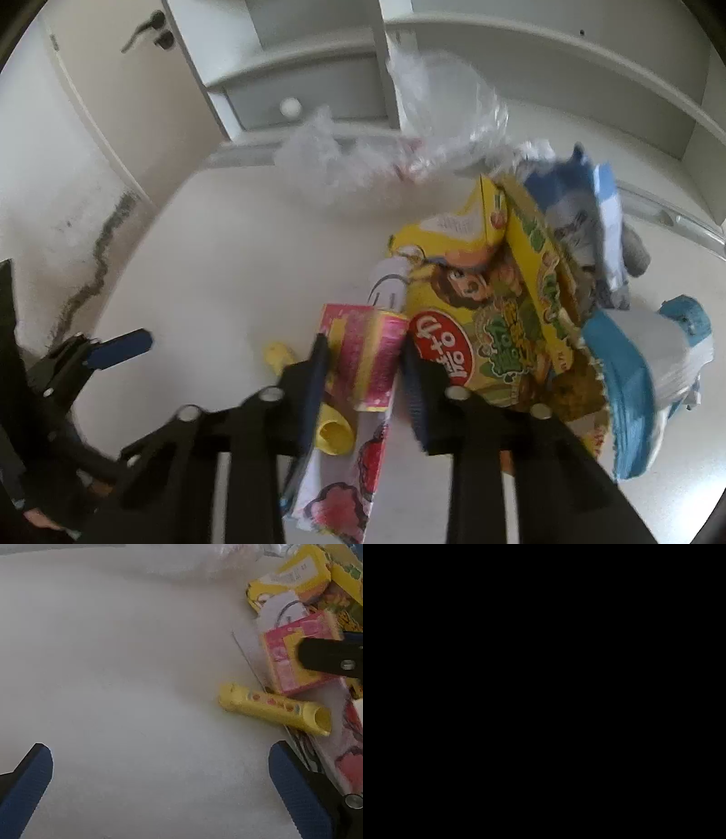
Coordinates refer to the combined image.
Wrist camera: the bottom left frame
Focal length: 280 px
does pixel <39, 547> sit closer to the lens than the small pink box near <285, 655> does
No.
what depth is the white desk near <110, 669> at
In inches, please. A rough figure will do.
7 in.
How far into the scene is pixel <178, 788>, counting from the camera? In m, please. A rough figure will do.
0.14 m.
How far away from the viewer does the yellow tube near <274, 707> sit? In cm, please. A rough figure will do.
17 cm.
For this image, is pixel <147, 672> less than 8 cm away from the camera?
No.
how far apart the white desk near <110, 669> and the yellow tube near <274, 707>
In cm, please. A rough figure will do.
11 cm.
